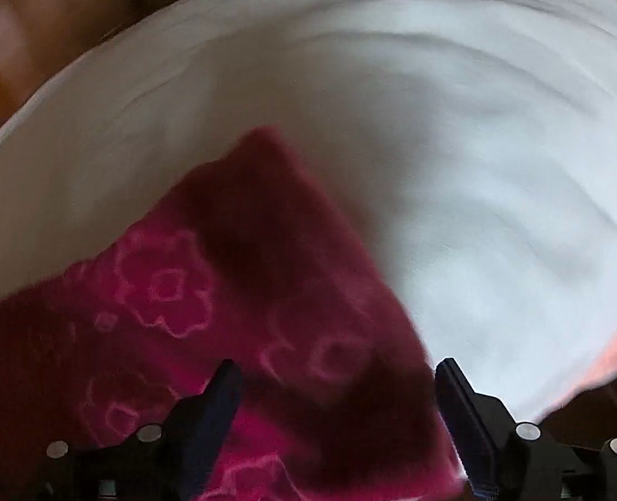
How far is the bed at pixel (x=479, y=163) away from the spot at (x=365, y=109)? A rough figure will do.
7 centimetres

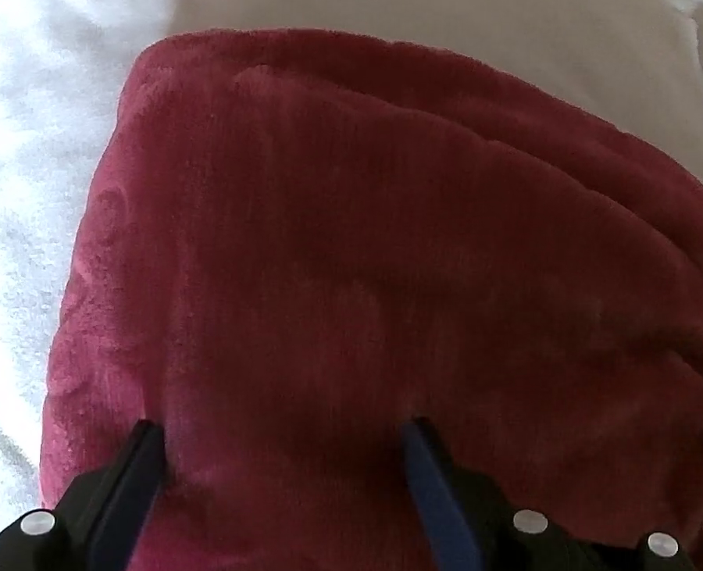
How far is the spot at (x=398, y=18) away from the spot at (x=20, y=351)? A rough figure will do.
29 centimetres

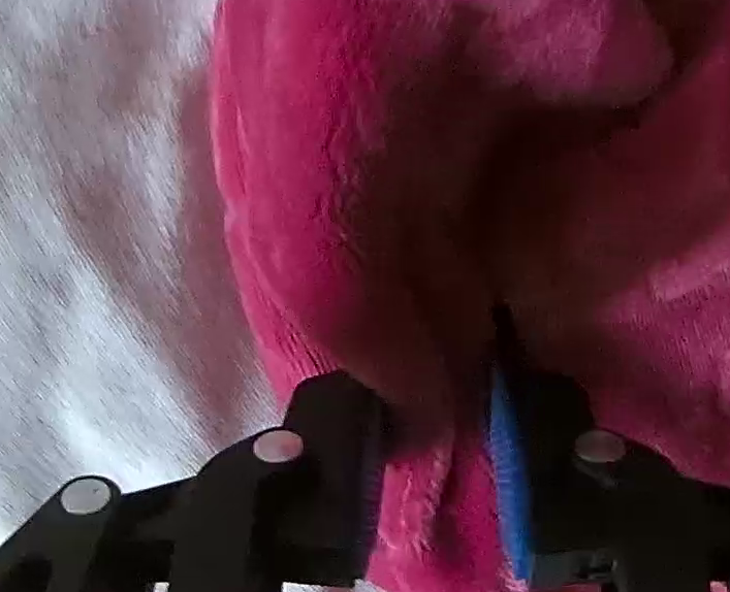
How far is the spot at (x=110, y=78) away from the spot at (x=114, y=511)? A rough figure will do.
12 centimetres

